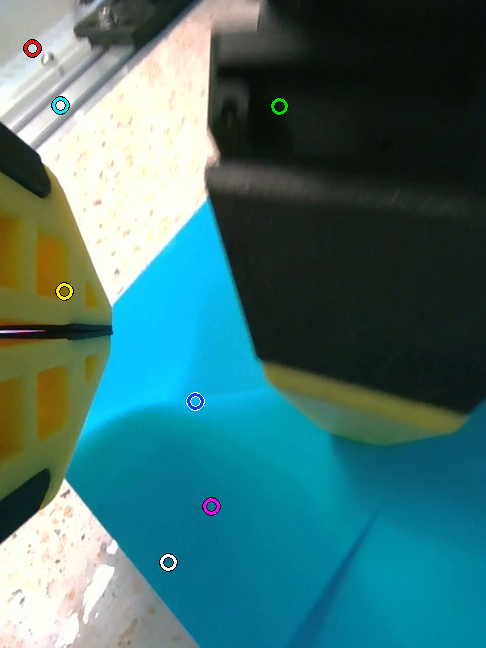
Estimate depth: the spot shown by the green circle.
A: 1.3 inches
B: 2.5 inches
B: 2.5 inches
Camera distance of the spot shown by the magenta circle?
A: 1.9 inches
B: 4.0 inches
B: 4.0 inches
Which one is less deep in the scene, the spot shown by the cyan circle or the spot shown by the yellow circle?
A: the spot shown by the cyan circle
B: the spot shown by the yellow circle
B: the spot shown by the yellow circle
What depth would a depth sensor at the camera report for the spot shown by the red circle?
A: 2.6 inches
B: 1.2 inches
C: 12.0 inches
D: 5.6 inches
C: 12.0 inches
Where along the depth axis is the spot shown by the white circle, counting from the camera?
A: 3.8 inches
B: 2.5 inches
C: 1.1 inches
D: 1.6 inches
A: 3.8 inches
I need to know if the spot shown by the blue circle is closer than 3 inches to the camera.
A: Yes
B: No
B: No
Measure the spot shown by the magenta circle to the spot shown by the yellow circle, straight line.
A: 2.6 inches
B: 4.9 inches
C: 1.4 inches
A: 2.6 inches
